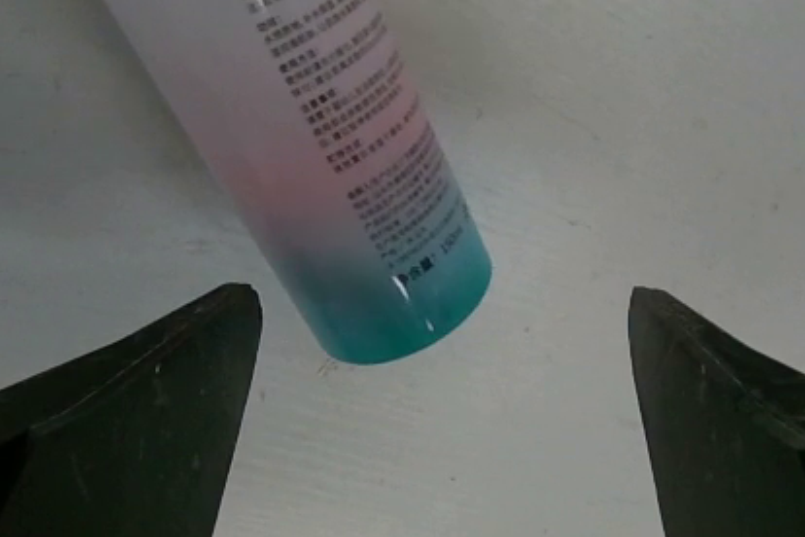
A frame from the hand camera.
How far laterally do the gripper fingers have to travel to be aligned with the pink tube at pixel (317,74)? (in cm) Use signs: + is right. -2.1
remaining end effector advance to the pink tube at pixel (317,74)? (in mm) 22
